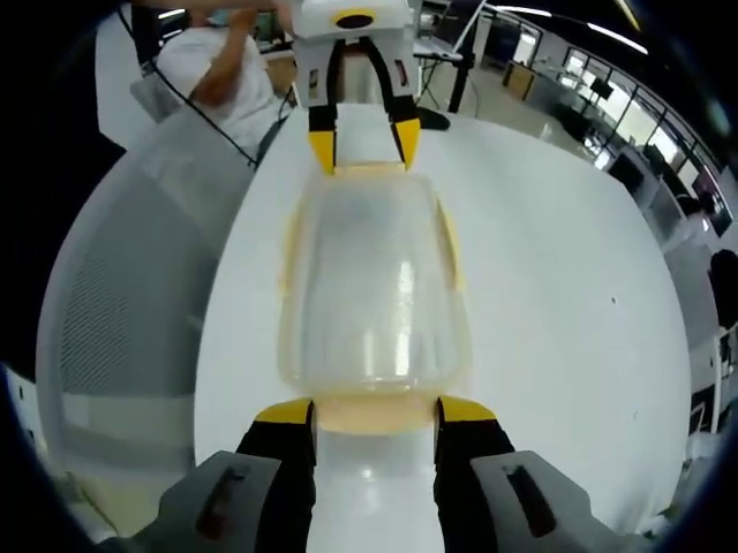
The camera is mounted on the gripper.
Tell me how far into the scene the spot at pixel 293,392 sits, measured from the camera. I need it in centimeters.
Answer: 20.1
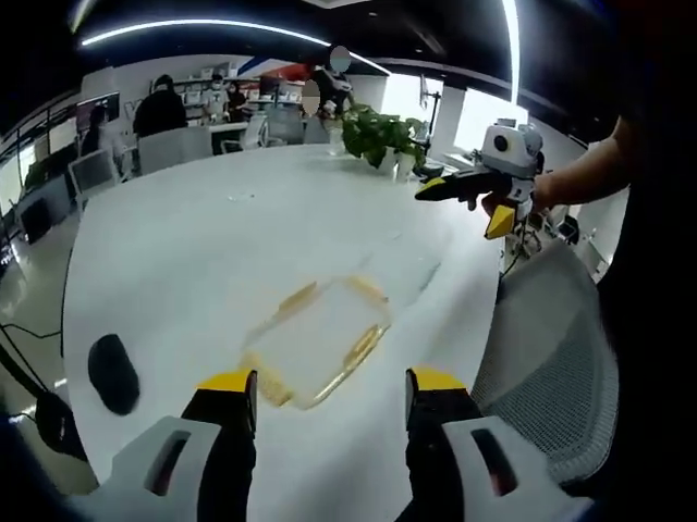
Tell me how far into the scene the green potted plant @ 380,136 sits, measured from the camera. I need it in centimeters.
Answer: 77.4
